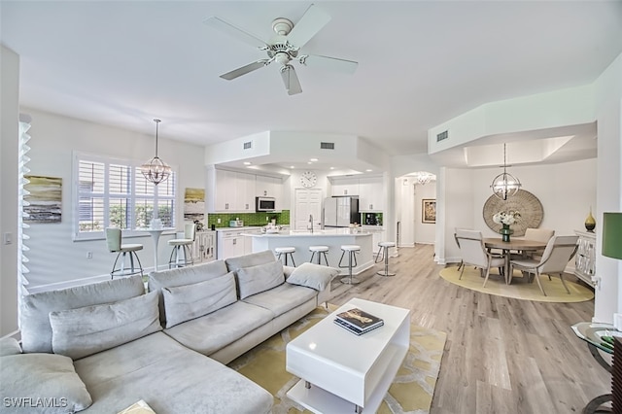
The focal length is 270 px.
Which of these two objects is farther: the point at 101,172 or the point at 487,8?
the point at 101,172

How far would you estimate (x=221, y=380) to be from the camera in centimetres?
155

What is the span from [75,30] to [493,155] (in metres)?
7.36

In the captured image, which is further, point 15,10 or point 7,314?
point 7,314

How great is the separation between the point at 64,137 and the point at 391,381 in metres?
6.07

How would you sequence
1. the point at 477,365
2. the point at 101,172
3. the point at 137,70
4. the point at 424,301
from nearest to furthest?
1. the point at 477,365
2. the point at 137,70
3. the point at 424,301
4. the point at 101,172

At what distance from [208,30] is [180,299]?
232cm

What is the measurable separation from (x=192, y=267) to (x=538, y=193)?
7.47m

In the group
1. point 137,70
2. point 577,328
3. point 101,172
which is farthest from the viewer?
point 101,172

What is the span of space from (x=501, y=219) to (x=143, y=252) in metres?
7.43

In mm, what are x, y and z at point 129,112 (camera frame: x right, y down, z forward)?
(-2914, -1523, 4348)

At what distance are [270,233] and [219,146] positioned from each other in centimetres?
272

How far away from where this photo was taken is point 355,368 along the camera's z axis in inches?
67.7

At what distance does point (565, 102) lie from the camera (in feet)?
10.9

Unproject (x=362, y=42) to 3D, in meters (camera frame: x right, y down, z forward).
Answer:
(0.47, -1.49, 2.44)

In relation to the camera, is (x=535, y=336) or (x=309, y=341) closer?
(x=309, y=341)

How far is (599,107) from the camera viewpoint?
3059 mm

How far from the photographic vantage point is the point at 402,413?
1891 millimetres

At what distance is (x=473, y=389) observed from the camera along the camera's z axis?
2.16 metres

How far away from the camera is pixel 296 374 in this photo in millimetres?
1927

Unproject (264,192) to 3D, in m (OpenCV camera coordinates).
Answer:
(-1.37, -0.42, 8.02)

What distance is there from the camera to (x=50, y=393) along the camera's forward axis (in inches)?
48.5

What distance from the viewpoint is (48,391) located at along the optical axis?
124cm
